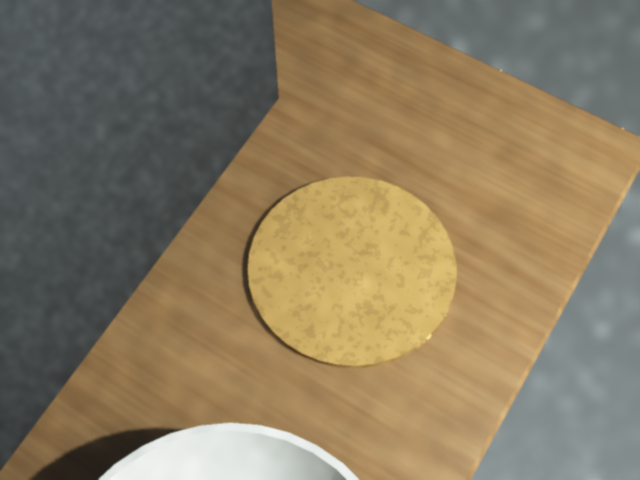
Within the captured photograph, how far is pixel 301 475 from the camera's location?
333mm

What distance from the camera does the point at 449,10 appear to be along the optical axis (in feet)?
4.784

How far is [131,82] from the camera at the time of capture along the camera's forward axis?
0.309 m

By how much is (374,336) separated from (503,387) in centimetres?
6.1

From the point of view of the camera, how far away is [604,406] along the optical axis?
3.734 feet

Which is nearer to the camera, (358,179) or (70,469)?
(70,469)

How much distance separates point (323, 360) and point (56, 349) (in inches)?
4.51

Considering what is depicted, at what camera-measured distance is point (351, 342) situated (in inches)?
15.02

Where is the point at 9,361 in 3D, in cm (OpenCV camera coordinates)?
(-11.9, 4.6, 32.3)

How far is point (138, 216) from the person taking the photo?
1.196 feet

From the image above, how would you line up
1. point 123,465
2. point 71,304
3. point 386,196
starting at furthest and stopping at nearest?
point 386,196
point 71,304
point 123,465

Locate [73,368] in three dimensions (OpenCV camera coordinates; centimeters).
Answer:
(-11.0, 5.7, 37.7)

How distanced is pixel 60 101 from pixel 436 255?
7.70 inches

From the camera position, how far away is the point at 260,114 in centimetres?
43.6

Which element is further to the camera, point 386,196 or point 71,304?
point 386,196

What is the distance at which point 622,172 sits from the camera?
1.401ft

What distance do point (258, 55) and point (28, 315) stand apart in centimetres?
16.2
